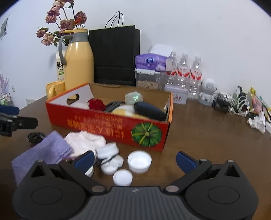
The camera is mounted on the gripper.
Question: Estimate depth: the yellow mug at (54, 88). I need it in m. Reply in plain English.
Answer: I'd estimate 0.449 m.

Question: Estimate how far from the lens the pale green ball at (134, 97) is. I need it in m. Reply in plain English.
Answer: Approximately 0.396 m.

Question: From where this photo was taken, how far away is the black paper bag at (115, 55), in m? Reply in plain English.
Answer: Maybe 0.519 m.

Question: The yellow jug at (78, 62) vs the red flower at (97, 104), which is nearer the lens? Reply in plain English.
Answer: The red flower is nearer.

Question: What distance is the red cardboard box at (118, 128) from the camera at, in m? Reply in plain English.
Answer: The red cardboard box at (118, 128) sits about 0.252 m away.

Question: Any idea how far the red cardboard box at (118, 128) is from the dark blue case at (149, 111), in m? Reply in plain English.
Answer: About 0.081 m apart.

